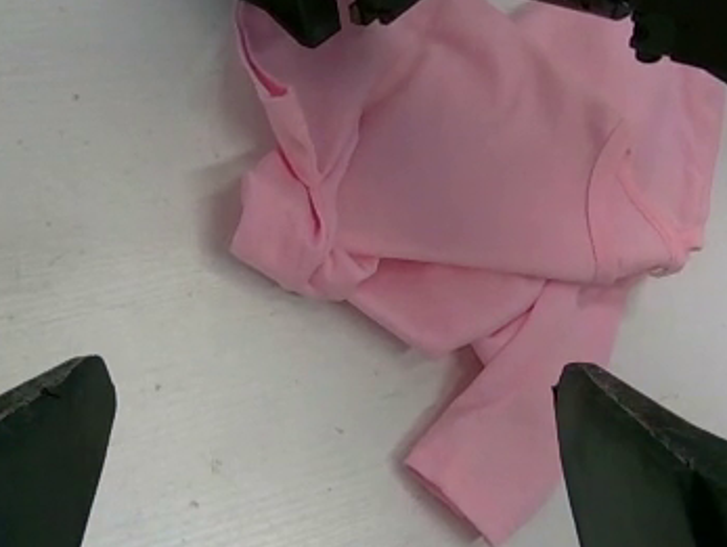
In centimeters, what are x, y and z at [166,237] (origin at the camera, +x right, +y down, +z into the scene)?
(-9.3, -1.7, 38.7)

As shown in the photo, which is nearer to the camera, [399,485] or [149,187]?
[149,187]

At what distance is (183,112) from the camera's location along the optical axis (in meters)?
0.403

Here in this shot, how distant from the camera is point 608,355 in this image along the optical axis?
49.7 centimetres

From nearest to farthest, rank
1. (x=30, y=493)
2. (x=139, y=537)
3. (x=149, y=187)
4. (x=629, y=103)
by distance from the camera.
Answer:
(x=30, y=493), (x=139, y=537), (x=149, y=187), (x=629, y=103)

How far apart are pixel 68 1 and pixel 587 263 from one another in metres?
0.305

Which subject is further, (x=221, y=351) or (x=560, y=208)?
(x=560, y=208)

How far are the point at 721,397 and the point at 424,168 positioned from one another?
0.280m

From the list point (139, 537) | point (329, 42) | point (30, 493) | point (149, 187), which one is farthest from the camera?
point (329, 42)

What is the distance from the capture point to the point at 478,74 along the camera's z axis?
470mm

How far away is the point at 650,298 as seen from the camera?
0.541 metres

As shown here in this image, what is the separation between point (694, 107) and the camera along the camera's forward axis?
0.592m

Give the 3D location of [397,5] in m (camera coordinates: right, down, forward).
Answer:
(0.015, -0.121, 0.372)

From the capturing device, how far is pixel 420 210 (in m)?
0.426

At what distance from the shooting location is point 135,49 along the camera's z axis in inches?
15.61

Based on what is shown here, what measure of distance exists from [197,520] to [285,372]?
0.081 meters

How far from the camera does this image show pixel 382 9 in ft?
1.203

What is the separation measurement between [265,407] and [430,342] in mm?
90

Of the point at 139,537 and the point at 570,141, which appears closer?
the point at 139,537

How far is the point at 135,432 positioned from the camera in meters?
0.364

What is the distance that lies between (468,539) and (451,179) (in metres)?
0.194

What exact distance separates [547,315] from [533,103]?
0.131 metres

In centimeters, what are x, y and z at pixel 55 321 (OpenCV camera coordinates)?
(-13.4, 2.1, 35.6)
